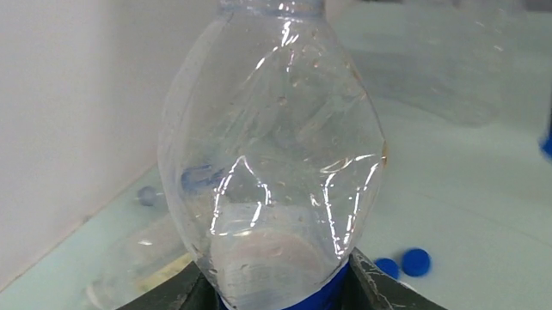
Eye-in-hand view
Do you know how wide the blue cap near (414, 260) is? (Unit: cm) 3 cm or so.
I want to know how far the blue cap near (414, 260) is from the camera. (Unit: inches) Roughly 15 in from the viewpoint.
